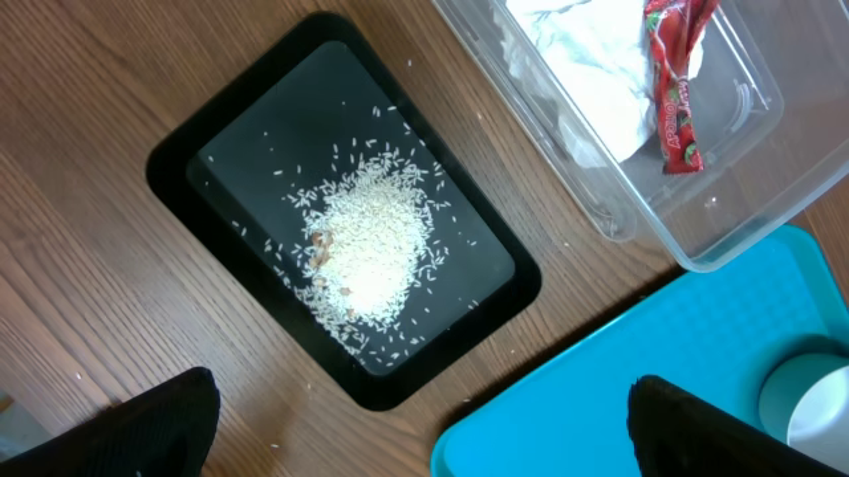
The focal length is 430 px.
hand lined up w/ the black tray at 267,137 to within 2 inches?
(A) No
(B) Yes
A
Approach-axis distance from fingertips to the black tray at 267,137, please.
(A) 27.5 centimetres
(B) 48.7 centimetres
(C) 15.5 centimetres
A
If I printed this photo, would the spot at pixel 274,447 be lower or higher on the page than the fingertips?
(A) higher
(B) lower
B
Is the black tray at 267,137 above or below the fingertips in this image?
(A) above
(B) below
A
